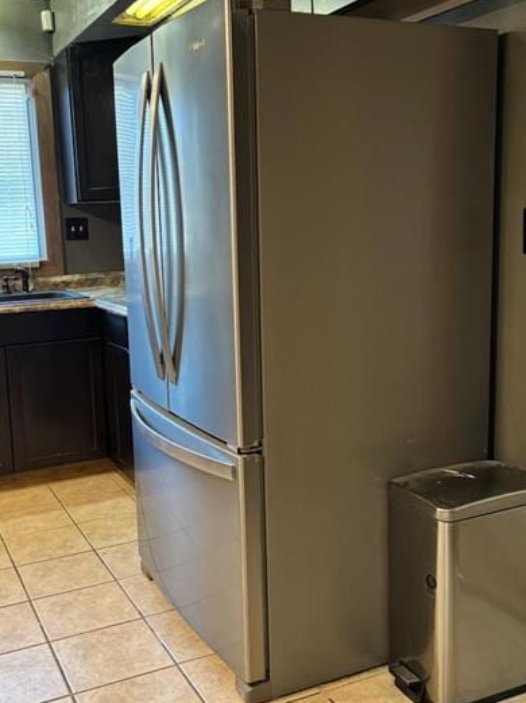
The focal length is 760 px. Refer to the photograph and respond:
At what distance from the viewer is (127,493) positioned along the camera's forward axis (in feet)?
11.8

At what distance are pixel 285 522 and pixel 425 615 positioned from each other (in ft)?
1.41

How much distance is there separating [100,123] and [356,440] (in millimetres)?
2647

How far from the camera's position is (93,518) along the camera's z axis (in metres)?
3.31

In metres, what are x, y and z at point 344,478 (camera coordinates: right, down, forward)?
(0.21, 0.33, 2.02)

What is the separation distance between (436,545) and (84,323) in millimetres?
2362

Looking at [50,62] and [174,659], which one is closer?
[174,659]

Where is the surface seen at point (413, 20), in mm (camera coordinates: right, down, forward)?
(460, -1013, 2325)

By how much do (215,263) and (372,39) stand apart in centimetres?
68

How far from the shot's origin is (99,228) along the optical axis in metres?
4.39

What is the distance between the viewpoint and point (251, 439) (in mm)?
1895

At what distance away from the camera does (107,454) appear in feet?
12.9

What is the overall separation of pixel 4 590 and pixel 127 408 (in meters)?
1.10

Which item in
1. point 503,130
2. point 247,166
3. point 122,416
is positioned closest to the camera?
point 247,166

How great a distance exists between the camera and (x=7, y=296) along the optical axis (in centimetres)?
398

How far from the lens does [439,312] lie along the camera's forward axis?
2.09m

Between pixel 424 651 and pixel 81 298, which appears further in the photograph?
pixel 81 298

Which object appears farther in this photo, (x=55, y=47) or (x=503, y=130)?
(x=55, y=47)

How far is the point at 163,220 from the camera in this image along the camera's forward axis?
7.05 feet

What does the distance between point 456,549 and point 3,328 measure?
8.14 feet

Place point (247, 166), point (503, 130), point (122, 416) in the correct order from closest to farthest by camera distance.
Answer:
point (247, 166) < point (503, 130) < point (122, 416)

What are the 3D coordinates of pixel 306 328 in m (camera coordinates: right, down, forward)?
(0.11, -0.06, 1.90)

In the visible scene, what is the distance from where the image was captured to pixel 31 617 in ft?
8.12
